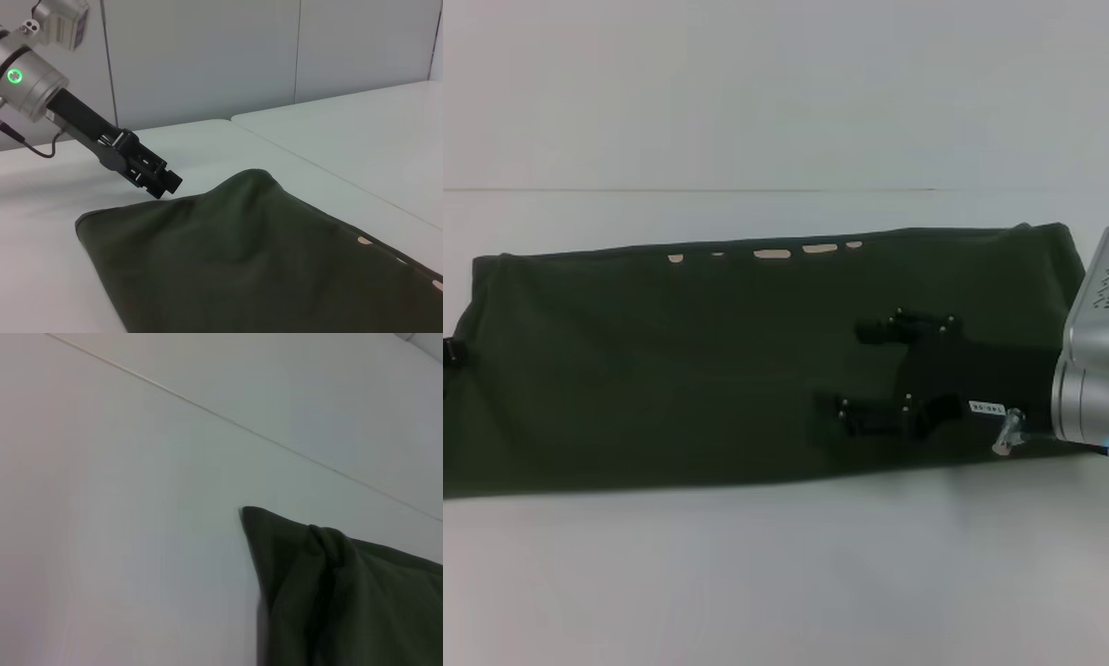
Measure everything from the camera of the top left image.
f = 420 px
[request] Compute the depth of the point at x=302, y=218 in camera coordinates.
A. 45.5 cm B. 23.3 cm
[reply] A.
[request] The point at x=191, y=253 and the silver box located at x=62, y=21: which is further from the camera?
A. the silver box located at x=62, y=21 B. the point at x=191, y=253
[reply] A.
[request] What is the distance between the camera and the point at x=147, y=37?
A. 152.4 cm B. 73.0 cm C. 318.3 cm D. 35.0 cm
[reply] B.
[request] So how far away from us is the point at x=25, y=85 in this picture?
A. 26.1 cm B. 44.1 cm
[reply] B.
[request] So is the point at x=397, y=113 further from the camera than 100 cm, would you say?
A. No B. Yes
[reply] A.
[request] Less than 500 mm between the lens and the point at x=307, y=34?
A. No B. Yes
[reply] A.
